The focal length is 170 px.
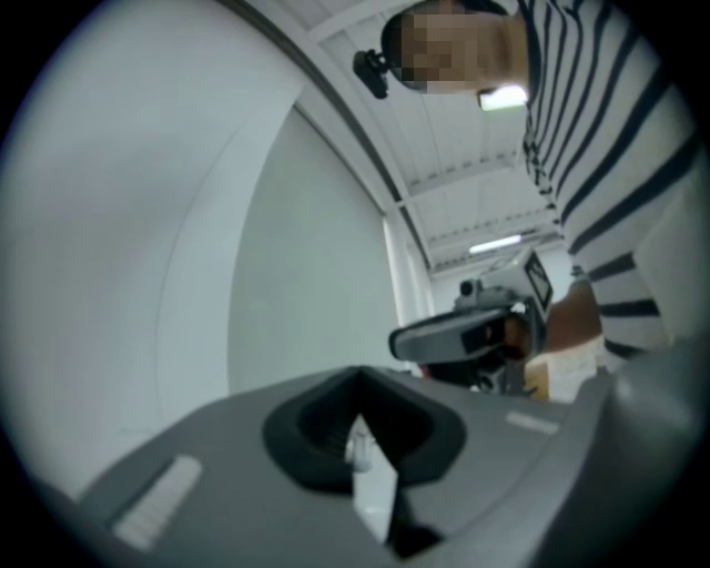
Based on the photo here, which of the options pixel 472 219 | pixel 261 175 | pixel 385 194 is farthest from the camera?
pixel 472 219

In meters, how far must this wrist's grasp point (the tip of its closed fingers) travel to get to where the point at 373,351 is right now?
0.910

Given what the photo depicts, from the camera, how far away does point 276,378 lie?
386mm

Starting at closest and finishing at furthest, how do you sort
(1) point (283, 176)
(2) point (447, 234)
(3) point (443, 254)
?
(1) point (283, 176) → (2) point (447, 234) → (3) point (443, 254)

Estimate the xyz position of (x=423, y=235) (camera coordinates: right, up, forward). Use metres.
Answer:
(1.145, 0.824, 2.706)

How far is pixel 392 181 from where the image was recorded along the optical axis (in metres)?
1.830

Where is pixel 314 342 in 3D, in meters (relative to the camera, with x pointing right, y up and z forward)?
(-0.147, -0.206, 0.559)

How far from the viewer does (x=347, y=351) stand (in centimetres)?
72.4

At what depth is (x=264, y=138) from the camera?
32.0 cm

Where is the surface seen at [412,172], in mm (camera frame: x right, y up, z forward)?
(653, 1310, 1705)

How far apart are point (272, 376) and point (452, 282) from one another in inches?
185.09

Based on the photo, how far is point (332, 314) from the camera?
0.693 metres

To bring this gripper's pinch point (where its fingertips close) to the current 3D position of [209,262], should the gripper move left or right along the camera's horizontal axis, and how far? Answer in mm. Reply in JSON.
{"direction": "left", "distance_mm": 218}

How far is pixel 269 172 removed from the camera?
0.530 meters

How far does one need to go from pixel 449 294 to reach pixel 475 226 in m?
1.952

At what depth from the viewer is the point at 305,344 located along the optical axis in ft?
1.704

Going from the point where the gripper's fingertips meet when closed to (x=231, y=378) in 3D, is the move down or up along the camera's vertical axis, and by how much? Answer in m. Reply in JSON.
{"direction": "down", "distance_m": 0.155}

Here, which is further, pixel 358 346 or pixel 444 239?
pixel 444 239

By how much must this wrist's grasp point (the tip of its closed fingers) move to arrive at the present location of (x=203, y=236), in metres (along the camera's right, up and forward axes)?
(-0.230, 0.121, 0.078)

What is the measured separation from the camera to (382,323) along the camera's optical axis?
116.6 cm

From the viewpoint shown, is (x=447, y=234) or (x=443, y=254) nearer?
(x=447, y=234)

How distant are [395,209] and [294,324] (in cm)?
193.8

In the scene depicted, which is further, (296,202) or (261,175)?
(296,202)

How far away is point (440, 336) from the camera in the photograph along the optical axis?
0.394ft

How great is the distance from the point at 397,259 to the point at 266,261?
148.4 centimetres

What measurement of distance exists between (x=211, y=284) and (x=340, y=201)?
1.004 m

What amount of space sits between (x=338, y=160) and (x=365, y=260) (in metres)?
0.867
